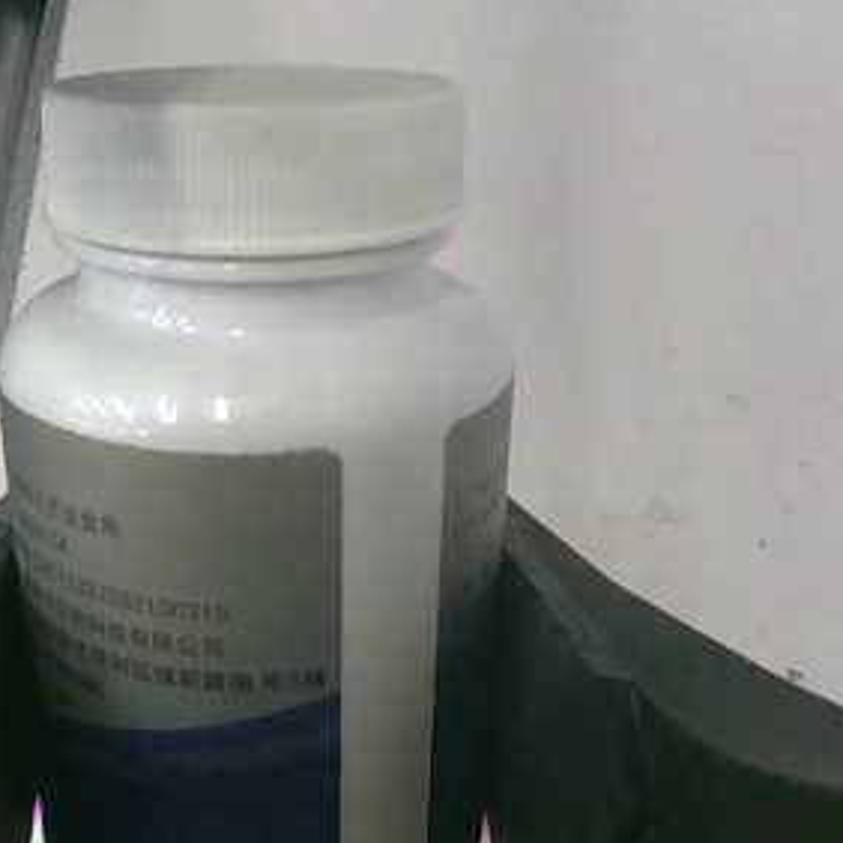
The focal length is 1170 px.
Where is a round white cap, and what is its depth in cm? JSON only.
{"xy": [243, 162], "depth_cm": 9.3}
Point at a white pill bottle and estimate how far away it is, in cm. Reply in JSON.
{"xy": [255, 414], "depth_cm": 9.5}
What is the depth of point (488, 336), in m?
0.109
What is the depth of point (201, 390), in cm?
9.5
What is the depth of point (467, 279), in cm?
36.6
